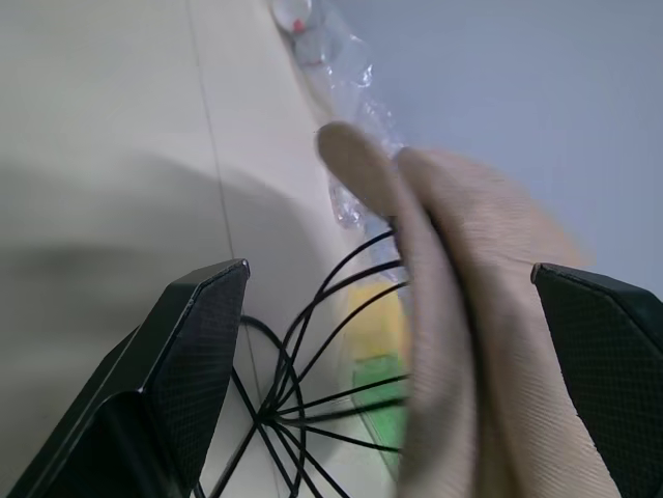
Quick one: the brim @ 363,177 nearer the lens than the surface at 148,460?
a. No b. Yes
a. No

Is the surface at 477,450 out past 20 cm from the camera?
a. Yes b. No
b. No

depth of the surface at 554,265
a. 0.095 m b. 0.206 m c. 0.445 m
a. 0.095 m

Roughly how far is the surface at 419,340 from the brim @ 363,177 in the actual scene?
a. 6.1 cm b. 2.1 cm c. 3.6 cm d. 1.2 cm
a. 6.1 cm

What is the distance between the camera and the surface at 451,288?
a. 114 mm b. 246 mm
a. 114 mm

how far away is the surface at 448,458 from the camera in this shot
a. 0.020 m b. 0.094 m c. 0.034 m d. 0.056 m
b. 0.094 m

